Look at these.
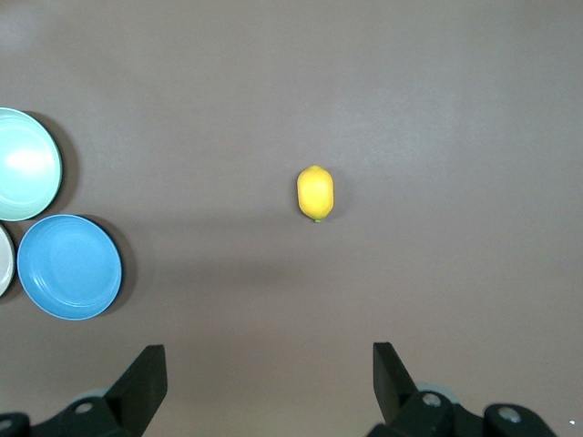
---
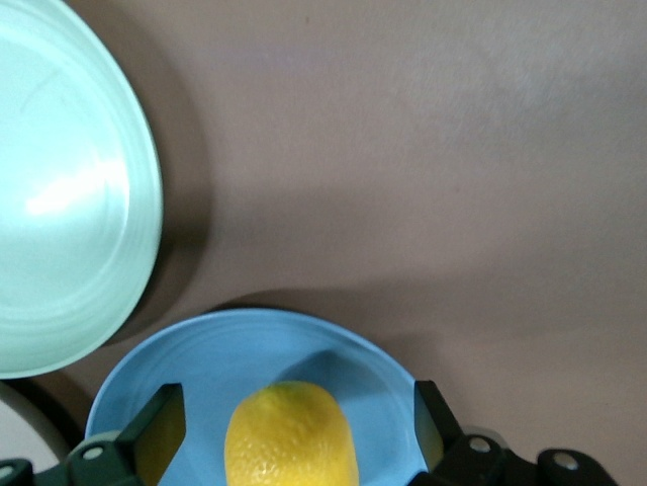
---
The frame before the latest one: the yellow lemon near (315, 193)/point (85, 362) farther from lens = Point (85, 362)
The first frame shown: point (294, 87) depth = 58 centimeters
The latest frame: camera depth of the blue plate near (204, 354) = 21 centimeters
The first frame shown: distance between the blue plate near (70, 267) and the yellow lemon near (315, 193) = 48 centimeters
